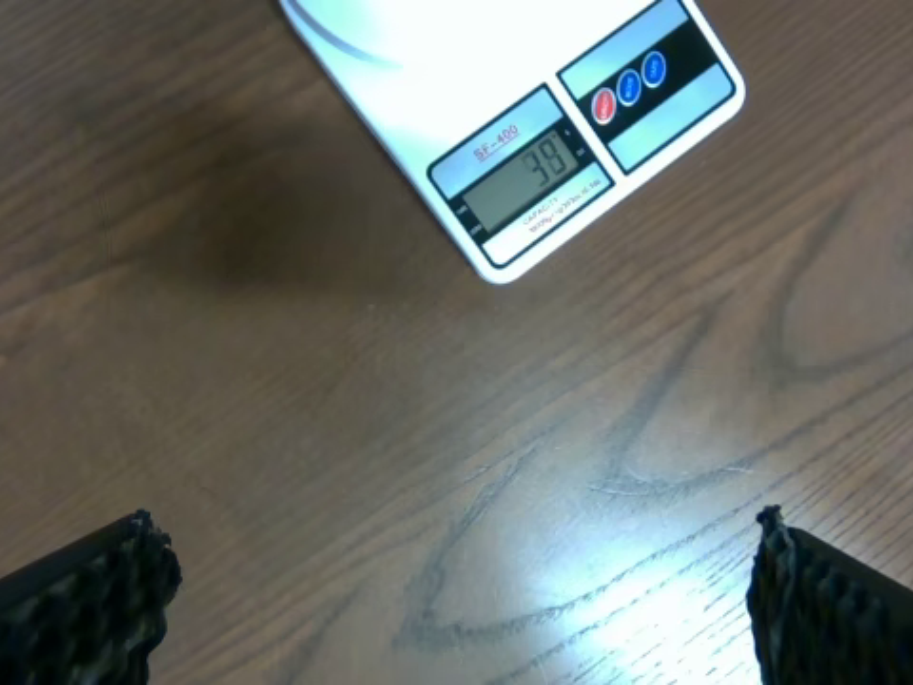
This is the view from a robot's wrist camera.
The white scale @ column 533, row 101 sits 27.2 centimeters from the camera.
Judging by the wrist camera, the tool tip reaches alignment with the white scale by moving up.
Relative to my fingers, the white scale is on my right.
